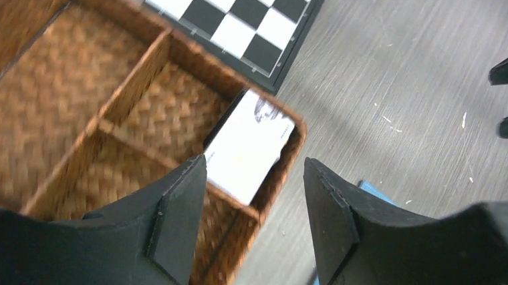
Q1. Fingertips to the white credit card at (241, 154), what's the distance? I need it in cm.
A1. 9.6 cm

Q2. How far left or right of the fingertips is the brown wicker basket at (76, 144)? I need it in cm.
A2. 12.8 cm to the left

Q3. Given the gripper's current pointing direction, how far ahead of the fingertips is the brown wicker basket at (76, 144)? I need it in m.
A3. 0.041 m

